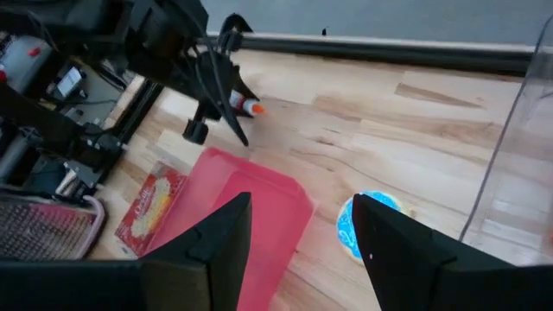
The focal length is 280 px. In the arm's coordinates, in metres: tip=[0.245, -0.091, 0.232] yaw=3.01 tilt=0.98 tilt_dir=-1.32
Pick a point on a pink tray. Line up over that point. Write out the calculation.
Pink tray: pixel (272, 211)
Where the gripper would land: (400, 277)
Error right in the picture ≈ -0.154 m
Error up in the picture ≈ 0.097 m
Picture right, in the arm's axes = (cos(yaw), sin(yaw)) = (cos(3.01), sin(3.01)) = (-0.991, 0.131)
Picture up, in the arm's axes = (-sin(yaw), cos(yaw)) = (-0.131, -0.991)
Move = error right × picture right + error up × picture up = -0.154 × (-0.991, 0.131) + 0.097 × (-0.131, -0.991) = (0.140, -0.116) m
New position = tip + move = (0.245, -0.091) + (0.140, -0.116) = (0.385, -0.207) m
Length of the move = √(0.140² + (-0.116)²) = 0.182 m
Lined up already (within 0.02 m)? 0.182 ≥ 0.02, so no
